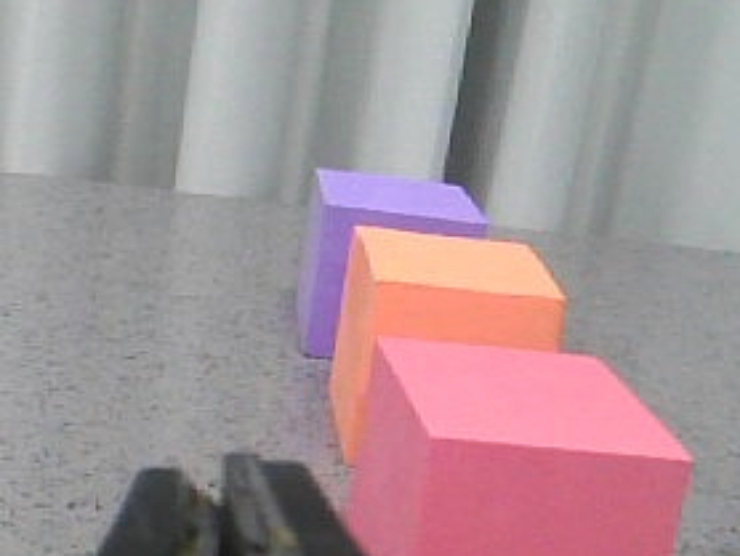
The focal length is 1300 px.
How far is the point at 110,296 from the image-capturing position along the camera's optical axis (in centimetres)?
52.7

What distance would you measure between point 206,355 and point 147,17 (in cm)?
30.0

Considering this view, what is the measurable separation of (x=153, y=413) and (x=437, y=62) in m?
0.354

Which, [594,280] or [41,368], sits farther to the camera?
[594,280]

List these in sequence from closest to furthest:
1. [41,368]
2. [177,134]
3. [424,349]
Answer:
[424,349]
[41,368]
[177,134]

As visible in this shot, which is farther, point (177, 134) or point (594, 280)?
point (177, 134)

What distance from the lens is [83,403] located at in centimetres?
42.0

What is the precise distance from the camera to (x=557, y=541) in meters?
0.301

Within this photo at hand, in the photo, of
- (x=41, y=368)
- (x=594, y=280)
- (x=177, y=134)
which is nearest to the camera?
(x=41, y=368)

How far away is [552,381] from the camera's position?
1.095 feet

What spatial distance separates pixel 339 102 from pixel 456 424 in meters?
0.463

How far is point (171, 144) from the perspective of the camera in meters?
0.735

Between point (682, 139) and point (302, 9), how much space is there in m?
0.233

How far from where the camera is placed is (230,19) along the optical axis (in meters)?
0.684

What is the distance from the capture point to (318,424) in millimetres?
437

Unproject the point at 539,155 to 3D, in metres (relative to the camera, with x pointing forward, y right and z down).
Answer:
(0.743, 0.093, -0.068)

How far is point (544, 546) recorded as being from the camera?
11.86 inches

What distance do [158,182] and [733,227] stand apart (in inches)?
13.01

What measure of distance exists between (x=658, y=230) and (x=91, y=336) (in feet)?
1.369

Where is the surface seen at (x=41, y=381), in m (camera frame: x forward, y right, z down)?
(0.430, -0.110, 0.035)

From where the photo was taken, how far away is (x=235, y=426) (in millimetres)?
422

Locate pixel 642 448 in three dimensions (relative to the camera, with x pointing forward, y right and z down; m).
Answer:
(0.302, 0.060, 0.038)

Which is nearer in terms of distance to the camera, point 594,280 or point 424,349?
point 424,349
